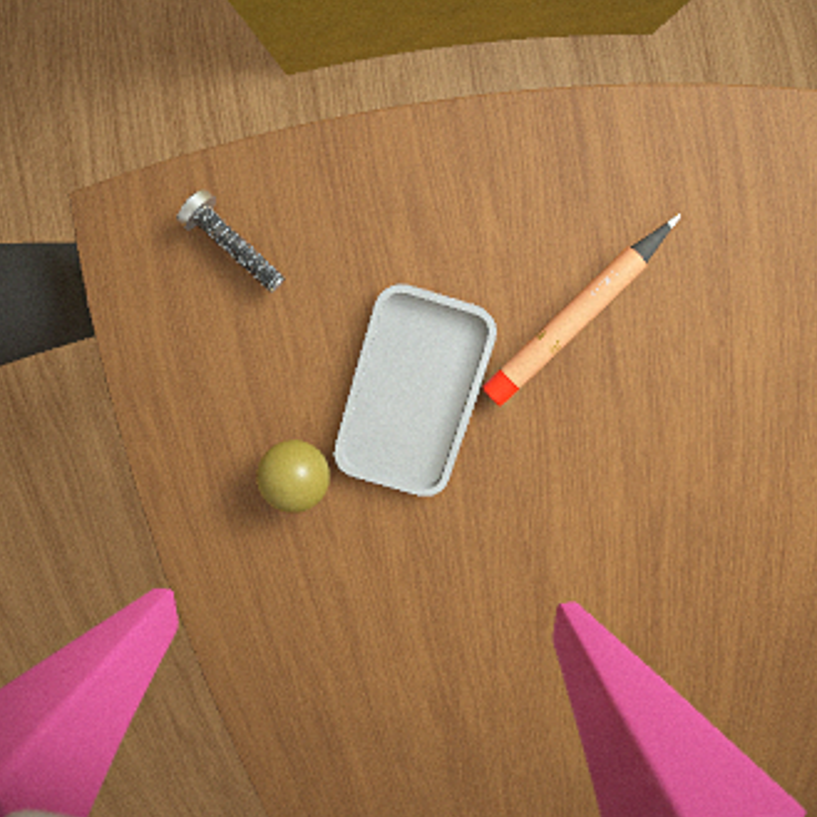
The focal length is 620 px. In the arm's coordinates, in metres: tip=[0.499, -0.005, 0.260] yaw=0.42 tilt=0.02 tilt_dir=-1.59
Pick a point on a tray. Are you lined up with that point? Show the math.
Tray: pixel (413, 388)
Where the gripper would land: (398, 395)
Error right in the picture ≈ 0.009 m
Error up in the picture ≈ 0.005 m
Picture right, in the arm's axes = (cos(yaw), sin(yaw)) = (cos(0.42), sin(0.42)) = (0.913, 0.408)
Picture up, in the arm's axes = (-sin(yaw), cos(yaw)) = (-0.408, 0.913)
Move = error right · picture right + error up · picture up = 0.009 · (0.913, 0.408) + 0.005 · (-0.408, 0.913) = (0.006, 0.008) m
New position = tip + move = (0.499, -0.005) + (0.006, 0.008) = (0.505, 0.003) m
Length of the move = √(0.006² + 0.008²) = 0.010 m
Lined up (within 0.02 m)? 0.010 < 0.02, so yes
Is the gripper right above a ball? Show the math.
Ball: pixel (294, 475)
Where the gripper would land: (398, 395)
Error right in the picture ≈ -0.052 m
Error up in the picture ≈ -0.035 m
Picture right, in the arm's axes = (cos(yaw), sin(yaw)) = (cos(0.42), sin(0.42)) = (0.913, 0.408)
Picture up, in the arm's axes = (-sin(yaw), cos(yaw)) = (-0.408, 0.913)
Move = error right · picture right + error up · picture up = -0.052 · (0.913, 0.408) + (-0.035) · (-0.408, 0.913) = (-0.033, -0.053) m
New position = tip + move = (0.499, -0.005) + (-0.033, -0.053) = (0.466, -0.058) m
Length of the move = √((-0.033)² + (-0.053)²) = 0.062 m
Lined up (within 0.02 m)? 0.062 ≥ 0.02, so no
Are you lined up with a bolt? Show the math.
Bolt: pixel (227, 237)
Where the gripper would land: (398, 395)
Error right in the picture ≈ -0.090 m
Error up in the picture ≈ 0.087 m
Picture right, in the arm's axes = (cos(yaw), sin(yaw)) = (cos(0.42), sin(0.42)) = (0.913, 0.408)
Picture up, in the arm's axes = (-sin(yaw), cos(yaw)) = (-0.408, 0.913)
Move = error right · picture right + error up · picture up = -0.090 · (0.913, 0.408) + 0.087 · (-0.408, 0.913) = (-0.118, 0.043) m
New position = tip + move = (0.499, -0.005) + (-0.118, 0.043) = (0.381, 0.038) m
Length of the move = √((-0.118)² + 0.043²) = 0.126 m
Lined up (within 0.02 m)? 0.126 ≥ 0.02, so no
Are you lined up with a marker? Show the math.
Marker: pixel (574, 316)
Where the gripper would land: (398, 395)
Error right in the picture ≈ 0.092 m
Error up in the picture ≈ 0.049 m
Picture right, in the arm's axes = (cos(yaw), sin(yaw)) = (cos(0.42), sin(0.42)) = (0.913, 0.408)
Picture up, in the arm's axes = (-sin(yaw), cos(yaw)) = (-0.408, 0.913)
Move = error right · picture right + error up · picture up = 0.092 · (0.913, 0.408) + 0.049 · (-0.408, 0.913) = (0.064, 0.082) m
New position = tip + move = (0.499, -0.005) + (0.064, 0.082) = (0.563, 0.077) m
Length of the move = √(0.064² + 0.082²) = 0.104 m
Lined up (within 0.02 m)? 0.104 ≥ 0.02, so no
